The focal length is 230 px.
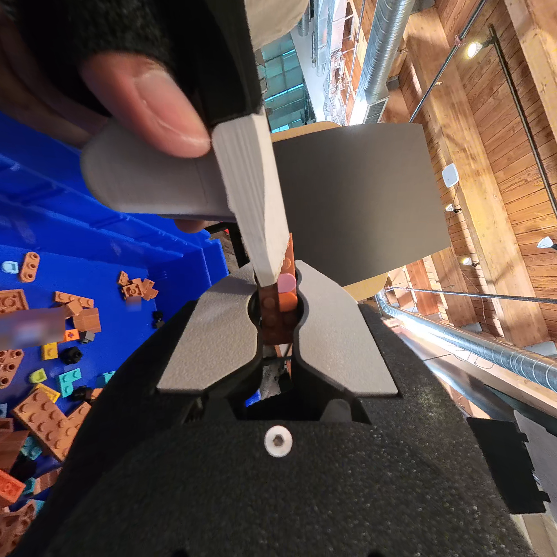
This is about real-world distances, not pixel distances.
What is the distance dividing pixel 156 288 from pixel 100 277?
78mm

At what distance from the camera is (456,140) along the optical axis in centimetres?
287.6

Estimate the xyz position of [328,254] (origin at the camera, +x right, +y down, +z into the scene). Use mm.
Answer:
(93, -45, 435)

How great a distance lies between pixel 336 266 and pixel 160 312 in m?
0.30

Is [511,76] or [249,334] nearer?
[249,334]

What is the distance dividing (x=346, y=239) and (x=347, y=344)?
39.1 cm

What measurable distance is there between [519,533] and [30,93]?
0.563 feet

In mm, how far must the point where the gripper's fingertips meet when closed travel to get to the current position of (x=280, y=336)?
55

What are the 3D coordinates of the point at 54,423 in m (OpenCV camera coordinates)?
(-0.140, 0.091, 0.146)

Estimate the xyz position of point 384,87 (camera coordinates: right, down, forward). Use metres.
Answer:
(1.581, -2.855, 3.493)

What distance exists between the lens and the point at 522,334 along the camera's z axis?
275.9cm

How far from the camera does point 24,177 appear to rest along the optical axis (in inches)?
4.58

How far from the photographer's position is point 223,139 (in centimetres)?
6.3

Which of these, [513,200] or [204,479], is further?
[513,200]

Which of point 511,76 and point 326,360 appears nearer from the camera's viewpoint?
point 326,360

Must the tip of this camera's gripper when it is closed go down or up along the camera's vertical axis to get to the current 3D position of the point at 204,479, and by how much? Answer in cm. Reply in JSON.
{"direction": "down", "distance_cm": 4.6}

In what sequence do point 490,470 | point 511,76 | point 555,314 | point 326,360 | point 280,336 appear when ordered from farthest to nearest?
point 555,314 → point 511,76 → point 490,470 → point 280,336 → point 326,360

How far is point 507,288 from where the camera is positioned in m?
2.78

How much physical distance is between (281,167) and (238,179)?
15.51 inches

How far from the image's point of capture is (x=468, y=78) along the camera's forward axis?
9.085 feet

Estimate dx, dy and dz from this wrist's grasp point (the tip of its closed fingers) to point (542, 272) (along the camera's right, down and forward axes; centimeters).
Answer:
(290.8, -6.0, 243.4)

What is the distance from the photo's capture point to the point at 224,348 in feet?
0.25

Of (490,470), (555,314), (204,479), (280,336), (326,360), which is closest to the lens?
(204,479)

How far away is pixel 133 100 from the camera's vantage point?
0.06 m

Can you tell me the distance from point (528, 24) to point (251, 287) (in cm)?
308.0

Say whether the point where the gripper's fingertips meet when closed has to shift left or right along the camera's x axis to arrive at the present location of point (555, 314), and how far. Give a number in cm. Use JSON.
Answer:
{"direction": "right", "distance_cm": 305.1}

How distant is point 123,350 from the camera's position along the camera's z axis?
0.23m
